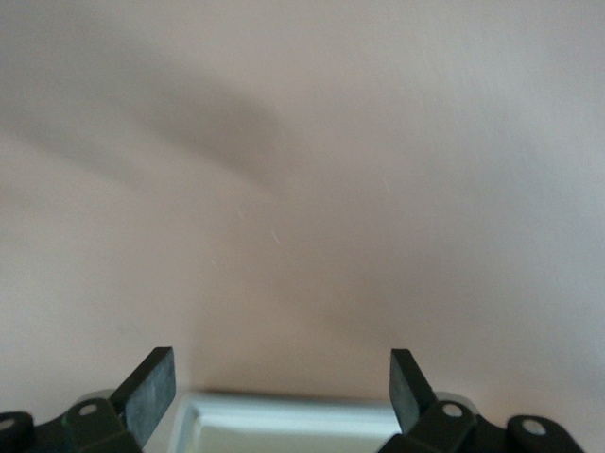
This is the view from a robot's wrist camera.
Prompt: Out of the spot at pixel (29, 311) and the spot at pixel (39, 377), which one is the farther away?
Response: the spot at pixel (39, 377)

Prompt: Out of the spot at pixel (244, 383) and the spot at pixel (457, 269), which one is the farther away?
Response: the spot at pixel (244, 383)

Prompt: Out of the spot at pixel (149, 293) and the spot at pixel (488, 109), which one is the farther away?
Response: the spot at pixel (149, 293)

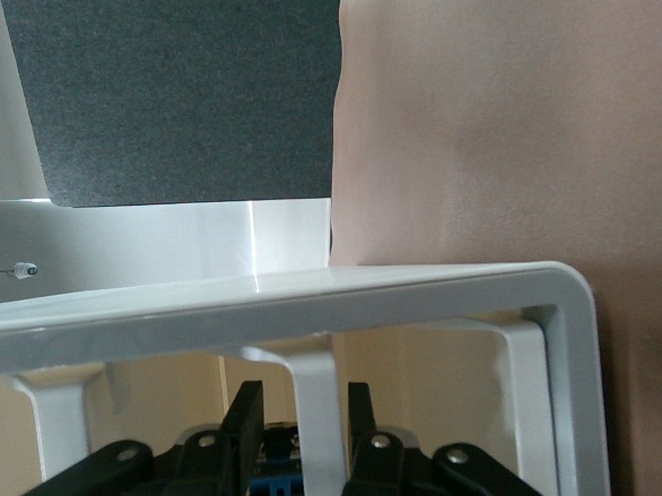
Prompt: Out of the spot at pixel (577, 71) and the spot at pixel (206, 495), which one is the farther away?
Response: the spot at pixel (577, 71)

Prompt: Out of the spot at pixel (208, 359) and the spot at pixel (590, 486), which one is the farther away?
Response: the spot at pixel (208, 359)

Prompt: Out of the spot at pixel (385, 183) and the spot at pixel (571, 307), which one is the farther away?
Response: the spot at pixel (385, 183)

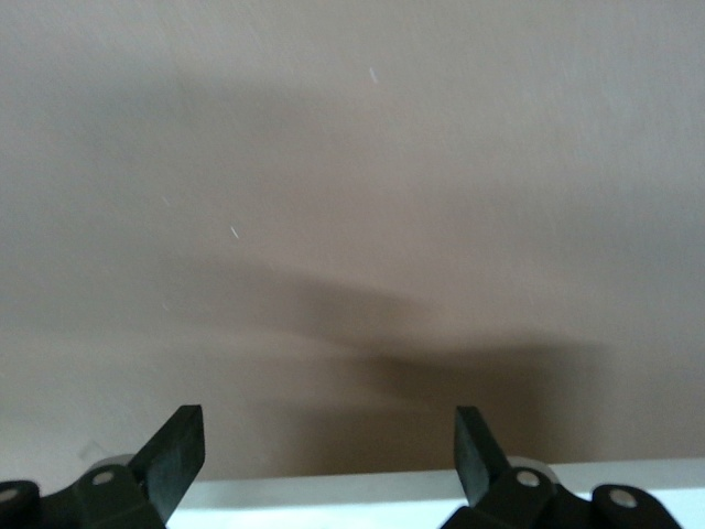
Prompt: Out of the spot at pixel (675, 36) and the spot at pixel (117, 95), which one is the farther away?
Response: the spot at pixel (117, 95)

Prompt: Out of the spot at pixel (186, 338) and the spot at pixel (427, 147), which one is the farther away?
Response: the spot at pixel (186, 338)

